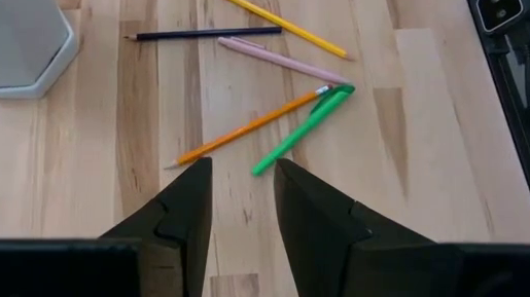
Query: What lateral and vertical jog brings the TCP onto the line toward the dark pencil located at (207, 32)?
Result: Left: 2.3 cm, then up: 1.7 cm.
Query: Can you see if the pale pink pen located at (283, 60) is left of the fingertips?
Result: Nope.
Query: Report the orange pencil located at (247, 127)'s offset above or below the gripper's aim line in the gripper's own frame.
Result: Down: 7.1 cm.
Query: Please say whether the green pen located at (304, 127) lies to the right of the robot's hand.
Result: Yep.
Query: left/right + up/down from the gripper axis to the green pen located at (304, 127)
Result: Right: 7.6 cm, then down: 7.0 cm.
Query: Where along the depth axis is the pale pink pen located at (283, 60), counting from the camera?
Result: 36.1 cm.
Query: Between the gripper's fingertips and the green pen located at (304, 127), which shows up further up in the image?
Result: The green pen located at (304, 127).
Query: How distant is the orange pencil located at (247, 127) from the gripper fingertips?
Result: 23.2 cm.
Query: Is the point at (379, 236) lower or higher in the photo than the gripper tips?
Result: Lower.
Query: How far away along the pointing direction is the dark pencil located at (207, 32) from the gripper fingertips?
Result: 28.6 cm.
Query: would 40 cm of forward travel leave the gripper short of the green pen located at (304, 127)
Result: Nope.
